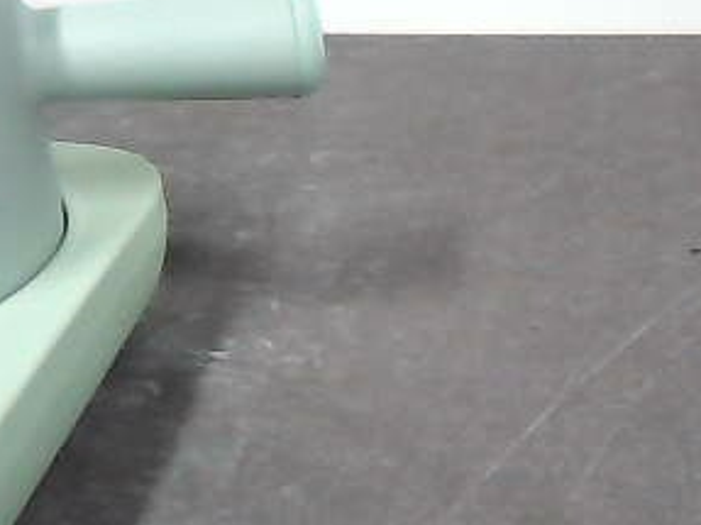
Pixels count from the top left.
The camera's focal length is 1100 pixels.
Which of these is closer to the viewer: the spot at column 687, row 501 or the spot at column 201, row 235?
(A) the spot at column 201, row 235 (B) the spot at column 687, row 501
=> (B)
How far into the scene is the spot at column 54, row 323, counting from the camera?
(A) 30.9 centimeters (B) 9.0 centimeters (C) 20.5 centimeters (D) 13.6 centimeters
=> (A)
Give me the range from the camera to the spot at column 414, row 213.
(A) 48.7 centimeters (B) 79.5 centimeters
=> (A)
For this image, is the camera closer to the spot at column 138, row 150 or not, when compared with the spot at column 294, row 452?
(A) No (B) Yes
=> (A)
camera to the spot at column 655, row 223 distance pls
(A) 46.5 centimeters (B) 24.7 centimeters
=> (A)
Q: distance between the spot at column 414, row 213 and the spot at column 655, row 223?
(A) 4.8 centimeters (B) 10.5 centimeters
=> (B)
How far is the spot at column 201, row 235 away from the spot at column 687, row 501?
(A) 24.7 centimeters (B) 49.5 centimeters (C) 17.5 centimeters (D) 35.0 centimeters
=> (A)
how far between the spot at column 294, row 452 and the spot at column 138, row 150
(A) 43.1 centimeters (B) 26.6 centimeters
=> (B)
